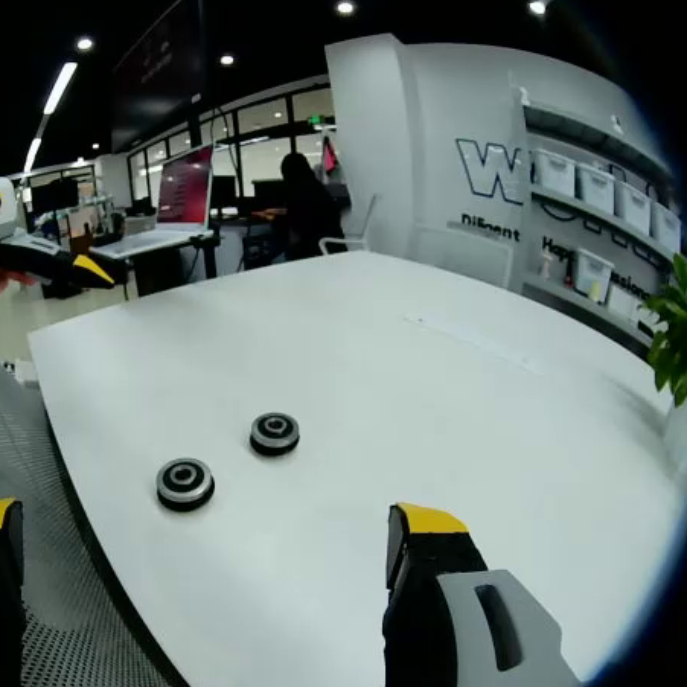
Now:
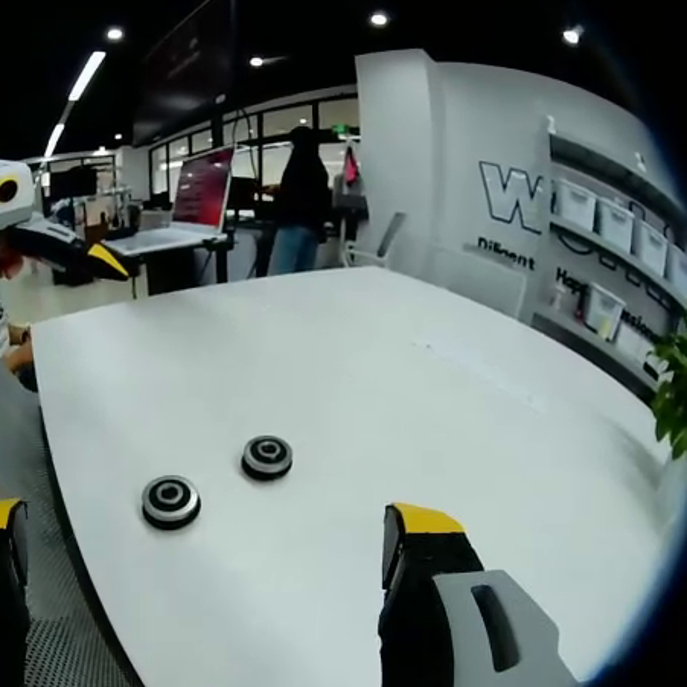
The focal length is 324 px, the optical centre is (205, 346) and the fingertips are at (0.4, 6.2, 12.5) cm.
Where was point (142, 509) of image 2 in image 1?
[157, 492]
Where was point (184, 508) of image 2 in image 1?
[199, 488]
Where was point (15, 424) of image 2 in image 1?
[15, 430]
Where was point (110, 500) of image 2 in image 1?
[123, 488]
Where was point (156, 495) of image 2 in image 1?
[169, 478]
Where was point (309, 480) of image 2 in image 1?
[317, 454]
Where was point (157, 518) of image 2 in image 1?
[172, 500]
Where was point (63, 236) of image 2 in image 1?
[47, 249]
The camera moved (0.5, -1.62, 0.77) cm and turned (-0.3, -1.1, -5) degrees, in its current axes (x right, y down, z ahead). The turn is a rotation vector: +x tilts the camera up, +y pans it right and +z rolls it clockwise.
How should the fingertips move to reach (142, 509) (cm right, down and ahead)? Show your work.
Match in image 1: (157, 492)
Lens distortion: too large to triangulate
Depth ≈ 22.1 cm
Right of the camera ≈ -4.8 cm
Down from the camera ≈ 12.4 cm
Offset = (right, down, depth) − fingertips = (-4.8, 12.4, 22.1) − (0.4, 6.2, 12.5) = (-5.2, 6.2, 9.6) cm
If I closed now, would that point be between the fingertips? no
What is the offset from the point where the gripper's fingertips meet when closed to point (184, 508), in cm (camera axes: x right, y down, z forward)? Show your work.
Match in image 1: (199, 488)
Lens distortion: too large to triangulate
Depth ≈ 21.3 cm
Right of the camera ≈ -1.5 cm
Down from the camera ≈ 11.7 cm
Offset = (right, down, depth) − fingertips = (-1.5, 11.7, 21.3) − (0.4, 6.2, 12.5) = (-1.9, 5.5, 8.8) cm
If I closed now, would that point be between the fingertips? no
